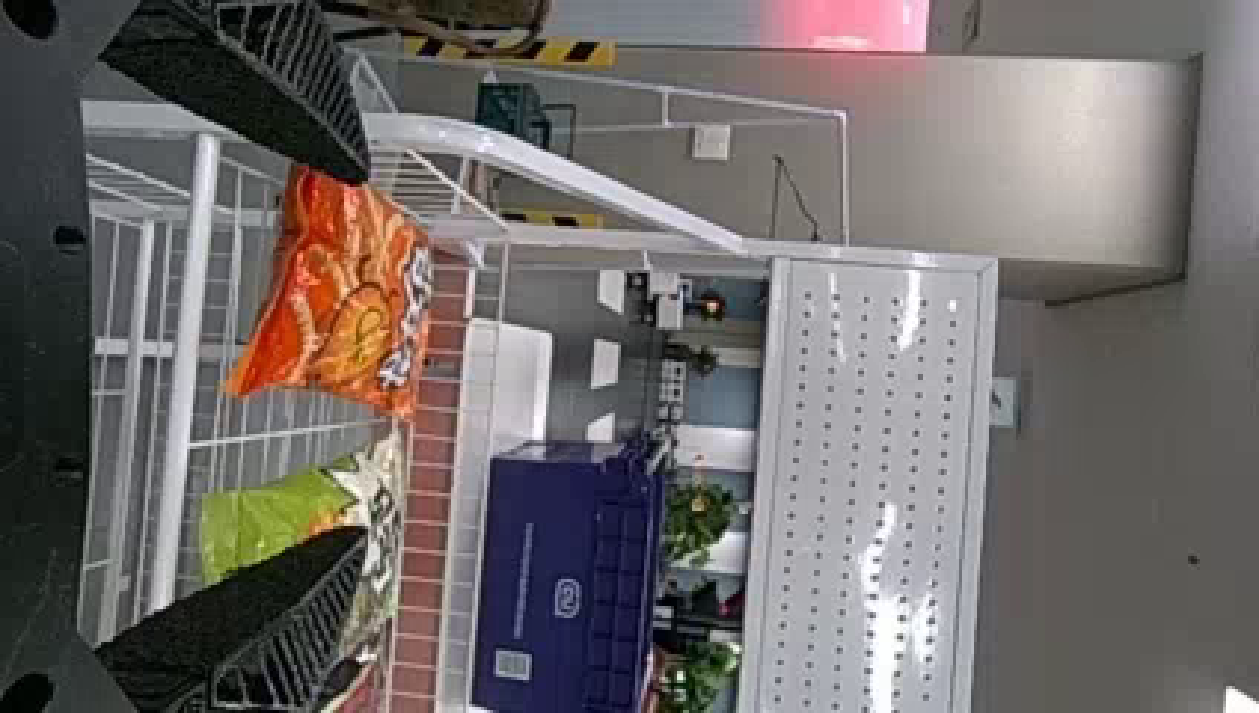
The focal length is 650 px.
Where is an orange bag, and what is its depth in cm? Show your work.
Location: (339, 340)
Endpoints: (322, 387), (380, 197)
Span in the image = √((380 − 322)² + (387 − 197)²) = 199 px
True span ≈ 13.4 cm
Distance = focal length × true span ÷ span in the image = 650 × 13.4 ÷ 199 = 43.8 cm
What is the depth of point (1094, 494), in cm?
238.4
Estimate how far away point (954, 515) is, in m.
0.541
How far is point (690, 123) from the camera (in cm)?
221.3
